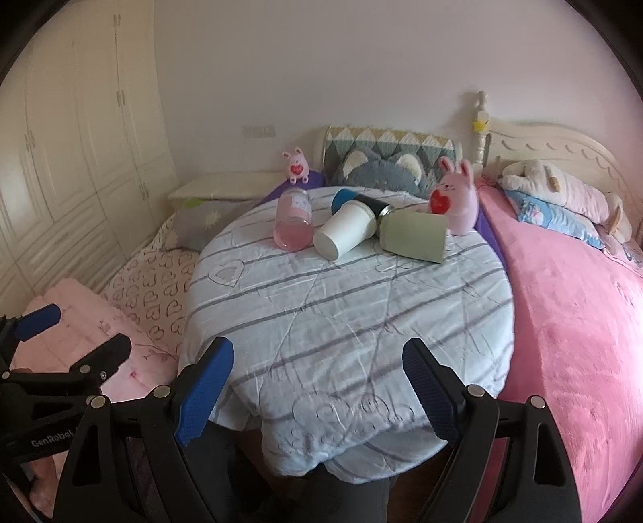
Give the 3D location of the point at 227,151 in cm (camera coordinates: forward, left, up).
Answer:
(155.2, 64.6, 90.4)

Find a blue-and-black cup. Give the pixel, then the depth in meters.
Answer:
(361, 200), 0.419 meters

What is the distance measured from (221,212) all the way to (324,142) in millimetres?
638

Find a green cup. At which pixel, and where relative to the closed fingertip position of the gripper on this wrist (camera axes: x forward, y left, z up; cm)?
(414, 235), offset (22.1, -14.5, 9.8)

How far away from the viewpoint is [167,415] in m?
0.063

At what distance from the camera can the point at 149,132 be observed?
1398 mm

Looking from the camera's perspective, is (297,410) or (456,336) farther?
(456,336)

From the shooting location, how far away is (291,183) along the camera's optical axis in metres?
1.052

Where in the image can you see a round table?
(342, 322)

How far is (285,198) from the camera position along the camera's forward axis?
0.436 metres

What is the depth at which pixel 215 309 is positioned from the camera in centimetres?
32.2

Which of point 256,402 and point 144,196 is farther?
point 144,196

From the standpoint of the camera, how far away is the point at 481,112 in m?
0.809

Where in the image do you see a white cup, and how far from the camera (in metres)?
(346,232), 0.377 metres

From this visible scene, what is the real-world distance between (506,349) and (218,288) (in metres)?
0.439

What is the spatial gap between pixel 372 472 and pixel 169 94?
7.786 ft

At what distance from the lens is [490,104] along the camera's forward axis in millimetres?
790

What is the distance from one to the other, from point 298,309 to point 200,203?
4.147ft

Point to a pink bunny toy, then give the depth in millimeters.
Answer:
(456, 200), 392 millimeters

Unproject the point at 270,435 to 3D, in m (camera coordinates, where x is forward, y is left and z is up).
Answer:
(0.253, 0.057, -0.193)

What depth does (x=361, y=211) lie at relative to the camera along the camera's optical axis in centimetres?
39.1

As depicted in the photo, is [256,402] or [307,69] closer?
[256,402]

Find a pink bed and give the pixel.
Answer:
[582,322]
